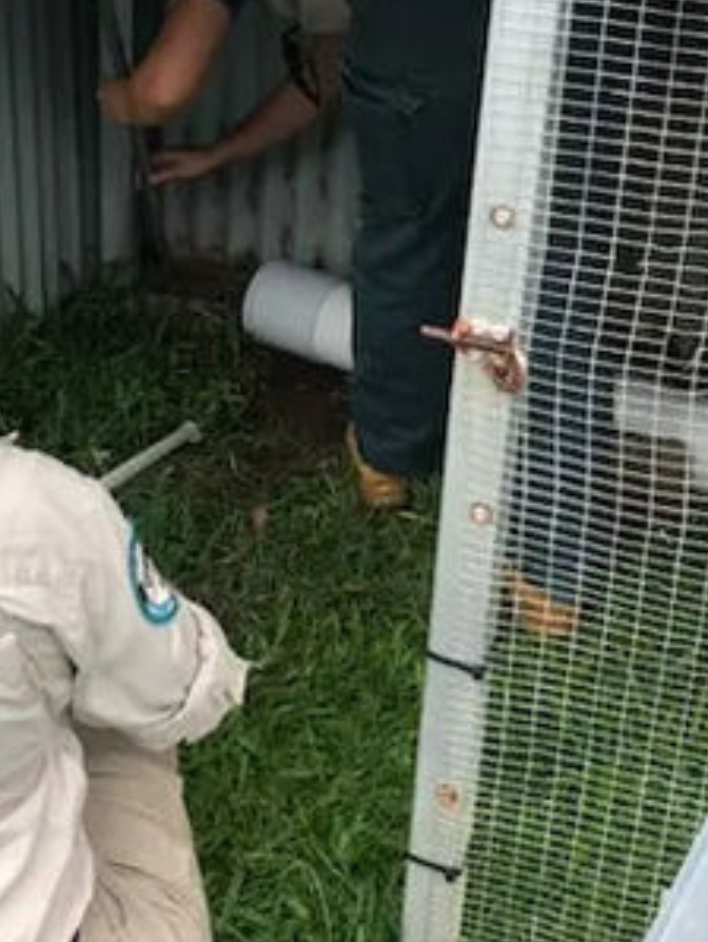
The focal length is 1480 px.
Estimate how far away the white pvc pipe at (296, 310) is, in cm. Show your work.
Endpoints: (262, 264), (349, 370)
Real size ≈ 36.4 cm
Size in pixels = √((349 - 262)² + (370 - 264)²) = 137 px
Distance = focal length · real size / size in pixels = 1480 · 36.4 / 137 = 393.2 cm
